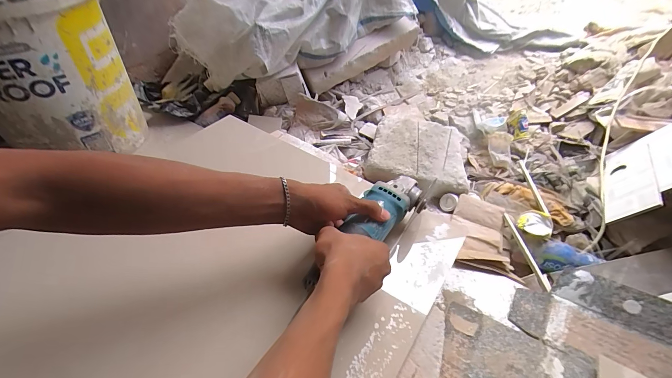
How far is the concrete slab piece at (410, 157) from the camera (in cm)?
80.2
